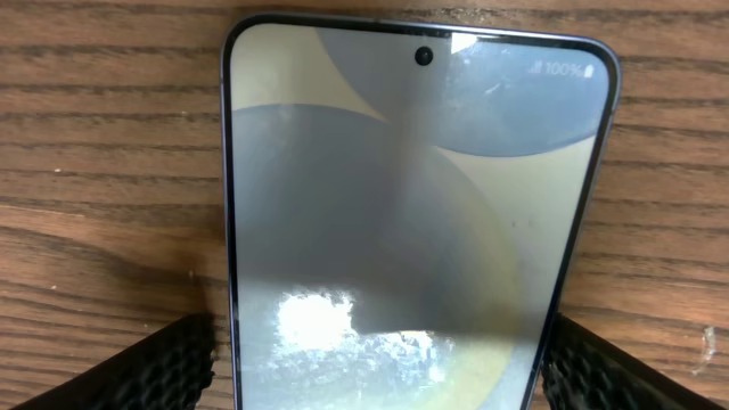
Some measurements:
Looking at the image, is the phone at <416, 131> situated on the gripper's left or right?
right
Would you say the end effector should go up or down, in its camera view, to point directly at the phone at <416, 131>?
up
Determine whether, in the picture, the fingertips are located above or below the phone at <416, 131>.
below
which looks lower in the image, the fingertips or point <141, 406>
point <141, 406>
